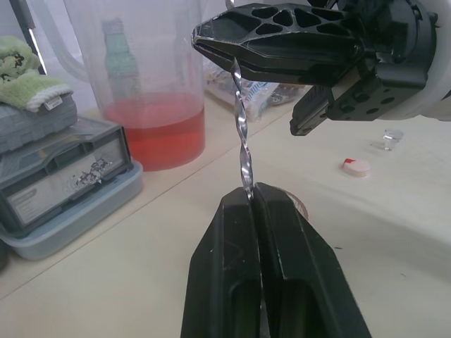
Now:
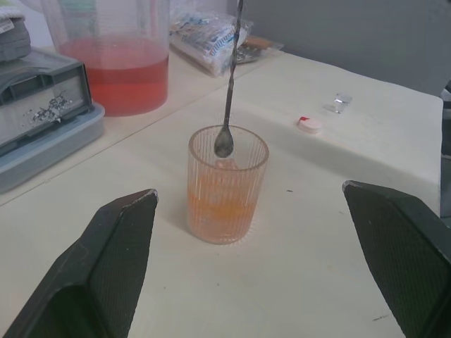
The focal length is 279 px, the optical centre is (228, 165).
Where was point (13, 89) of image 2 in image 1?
[57, 160]
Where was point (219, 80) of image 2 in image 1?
[257, 124]
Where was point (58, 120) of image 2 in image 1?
[99, 182]
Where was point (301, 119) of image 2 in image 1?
[346, 161]
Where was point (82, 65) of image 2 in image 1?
[121, 128]
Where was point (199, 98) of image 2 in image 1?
[237, 145]
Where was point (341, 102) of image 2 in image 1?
[391, 138]
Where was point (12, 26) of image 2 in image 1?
[60, 101]
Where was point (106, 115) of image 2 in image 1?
[144, 171]
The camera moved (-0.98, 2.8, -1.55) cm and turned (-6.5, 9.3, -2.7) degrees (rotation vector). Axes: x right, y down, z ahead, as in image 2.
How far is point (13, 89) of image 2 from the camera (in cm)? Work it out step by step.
Match in image 1: (57, 160)
Lens distortion: too large to triangulate
Estimated depth ≈ 27.1 cm
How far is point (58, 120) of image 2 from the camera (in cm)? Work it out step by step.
Match in image 1: (99, 182)
Lens distortion: small
Corrected for the turn = (99, 182) rotated by (6.5, -9.3, 2.7) degrees = (39, 143)
Disparity in y = 143 - 120 = 23 px
Pixels from centre = 143 - 165 = -22 px
Depth = (focal length * move down - pixels from centre * move ahead) / disparity = (279 * 2.8 - (-22) * (-1.55)) / 23 = (781.2 - 34.1) / 23 = 747.1 / 23 = 32.5 cm
